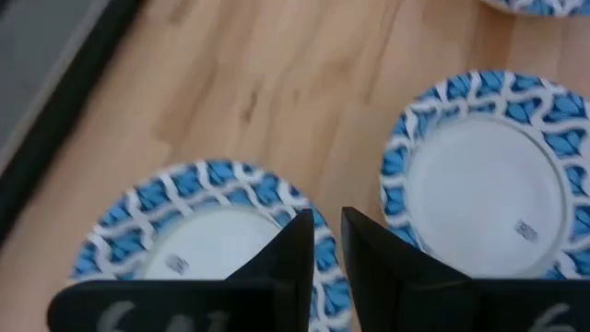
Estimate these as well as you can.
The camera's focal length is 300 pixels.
Question: Point (282, 254) — depth? No need to be exact.
Answer: Around 69mm.

Question: What distance is point (134, 231) from the camera at? No need to be exact.
Answer: Around 211mm.

Question: Point (404, 144) and point (247, 55): which one is nearer to the camera?
Answer: Point (404, 144).

